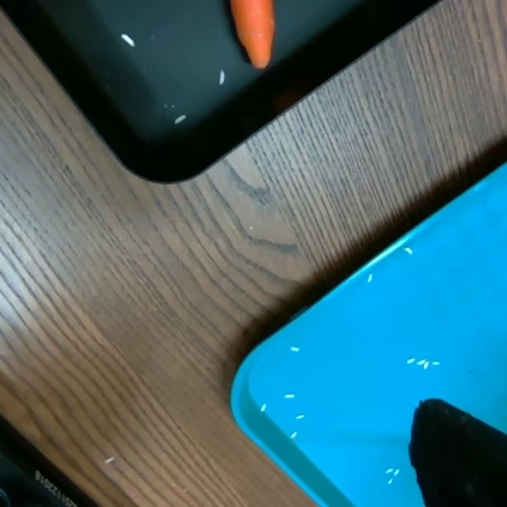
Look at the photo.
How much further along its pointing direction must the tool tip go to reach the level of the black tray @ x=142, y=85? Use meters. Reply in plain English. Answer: The gripper's remaining advance to be level with the black tray @ x=142, y=85 is 0.152 meters.
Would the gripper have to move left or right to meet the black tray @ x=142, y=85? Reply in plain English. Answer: With respect to the fingers, the black tray @ x=142, y=85 is located on the left.
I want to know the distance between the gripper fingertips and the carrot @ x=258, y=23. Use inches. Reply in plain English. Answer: The carrot @ x=258, y=23 is located 6.5 inches from the end effector's fingertips.
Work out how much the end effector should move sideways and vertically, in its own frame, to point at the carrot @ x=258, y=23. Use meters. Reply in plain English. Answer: To center the carrot @ x=258, y=23 on the tool axis, the gripper moves 0.027 meters right and 0.075 meters up.
